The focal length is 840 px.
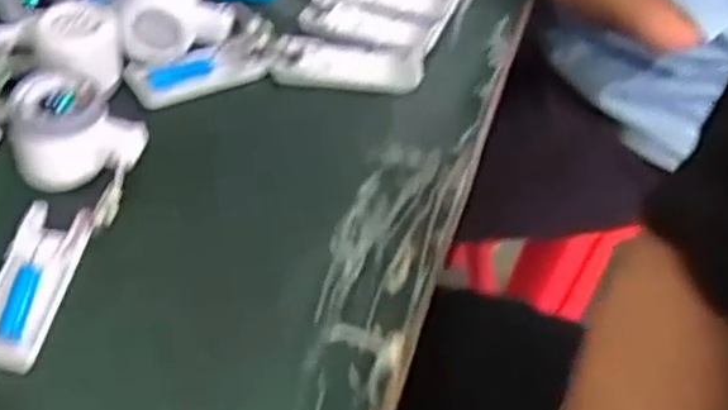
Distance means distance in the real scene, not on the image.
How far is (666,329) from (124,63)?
1.257 feet

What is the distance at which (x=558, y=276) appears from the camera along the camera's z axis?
1.180 metres

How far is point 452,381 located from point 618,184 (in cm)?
44.9

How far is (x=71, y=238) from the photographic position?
46.6 centimetres

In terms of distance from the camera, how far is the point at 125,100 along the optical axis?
57.3cm

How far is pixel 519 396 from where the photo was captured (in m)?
0.651

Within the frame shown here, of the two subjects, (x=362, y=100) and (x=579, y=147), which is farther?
(x=579, y=147)

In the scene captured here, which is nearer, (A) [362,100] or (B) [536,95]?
(A) [362,100]

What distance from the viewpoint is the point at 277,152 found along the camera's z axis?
63.5cm

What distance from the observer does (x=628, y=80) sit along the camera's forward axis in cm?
89.1

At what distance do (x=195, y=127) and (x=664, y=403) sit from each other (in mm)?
345

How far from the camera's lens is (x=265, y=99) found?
611 mm

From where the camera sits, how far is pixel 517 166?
1007mm

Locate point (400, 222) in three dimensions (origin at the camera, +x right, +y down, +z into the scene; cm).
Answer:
(1.9, 1.0, 52.6)

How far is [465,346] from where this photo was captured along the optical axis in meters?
0.655

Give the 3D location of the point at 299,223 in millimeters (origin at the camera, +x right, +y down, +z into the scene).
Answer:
(-54, 14, 672)

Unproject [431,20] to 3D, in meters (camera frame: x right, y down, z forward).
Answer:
(0.049, -0.146, 0.686)

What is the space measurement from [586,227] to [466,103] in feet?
1.392

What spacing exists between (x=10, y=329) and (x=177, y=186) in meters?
0.223

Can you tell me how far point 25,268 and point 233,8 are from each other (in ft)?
0.879
